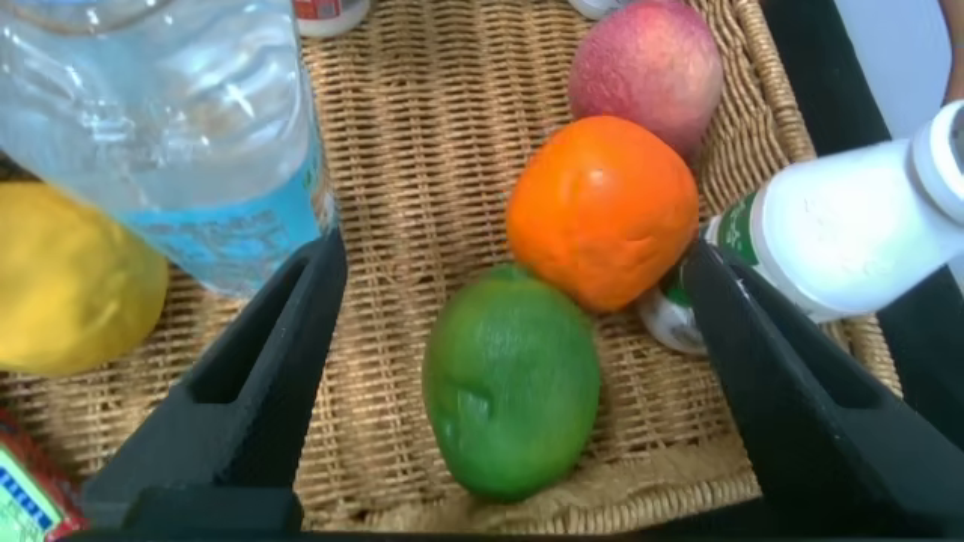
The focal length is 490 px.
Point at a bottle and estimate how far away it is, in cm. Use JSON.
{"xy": [848, 228], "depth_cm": 12.6}
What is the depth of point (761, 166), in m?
0.226
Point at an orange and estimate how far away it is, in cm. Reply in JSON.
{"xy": [604, 202], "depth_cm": 16.9}
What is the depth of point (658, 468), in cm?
20.0
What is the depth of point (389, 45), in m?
0.258
